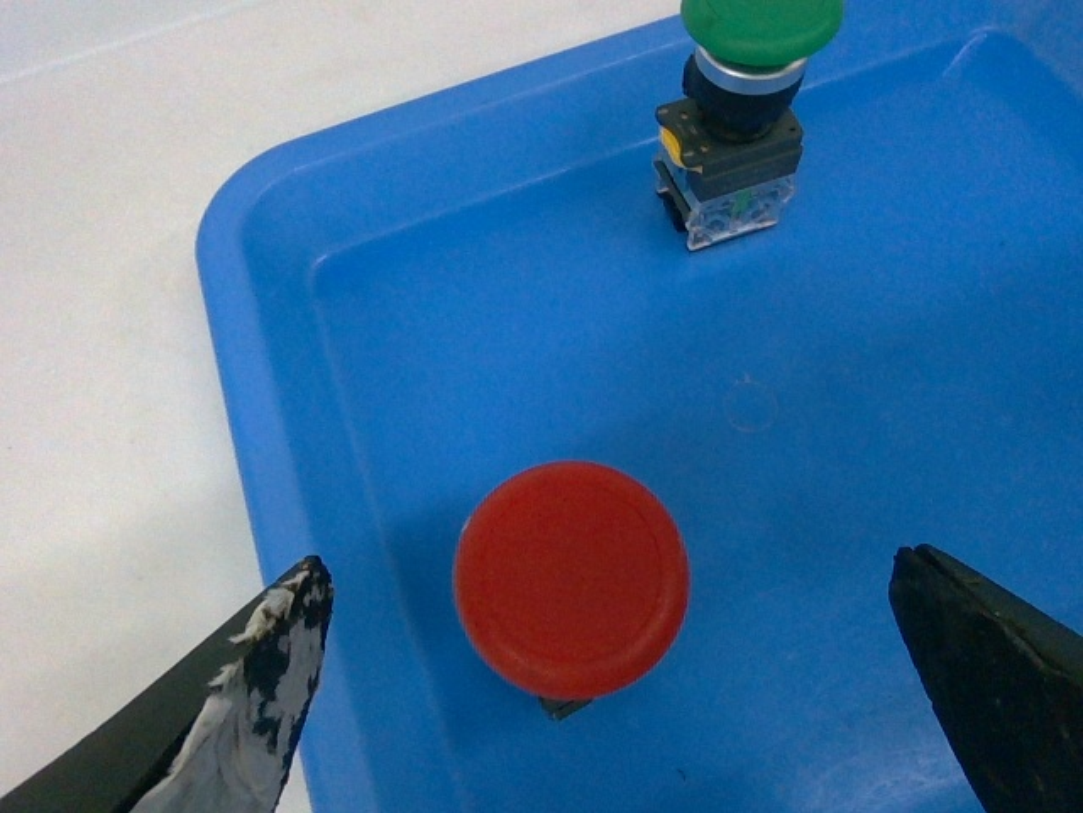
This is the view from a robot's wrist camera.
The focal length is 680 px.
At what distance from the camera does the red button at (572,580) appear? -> 11.0 cm
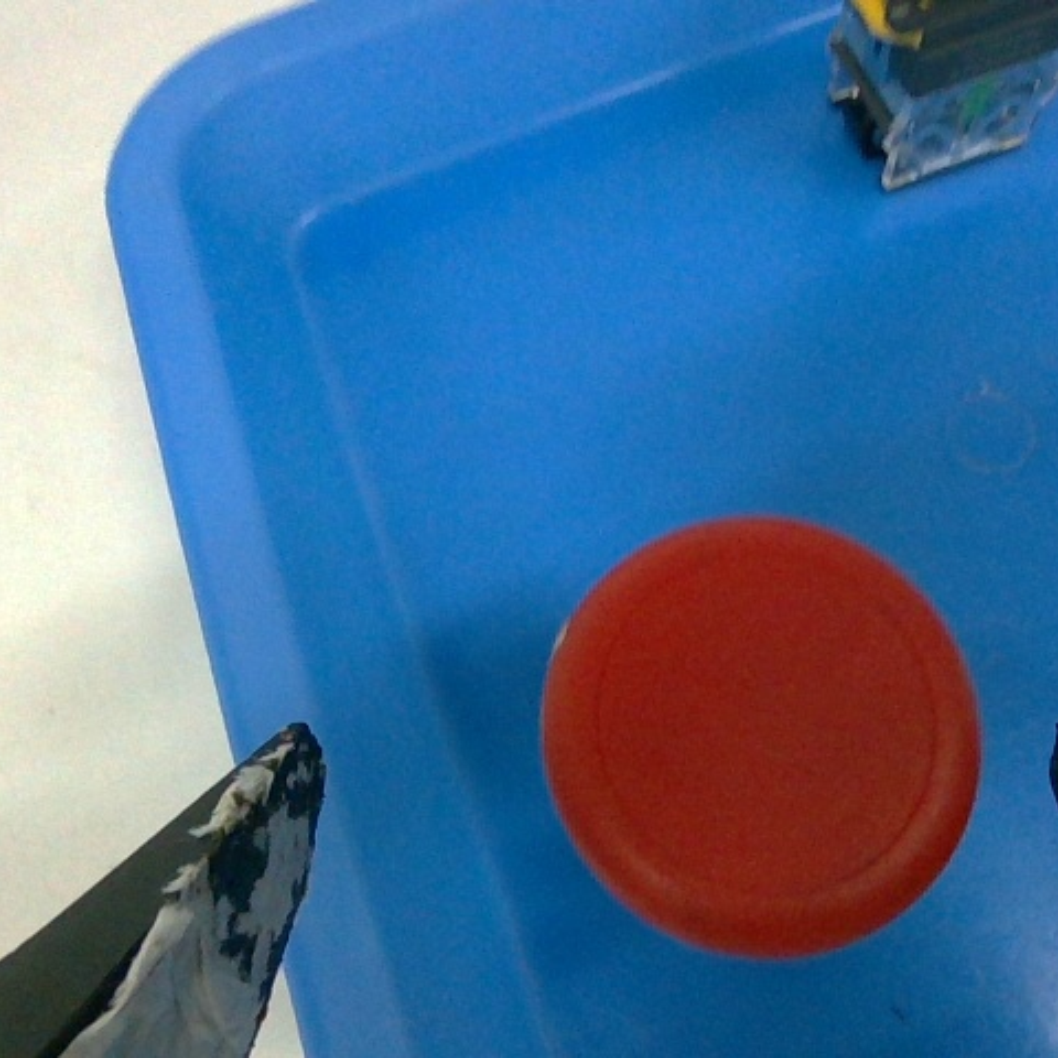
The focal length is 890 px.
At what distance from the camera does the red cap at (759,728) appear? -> 7.8 cm
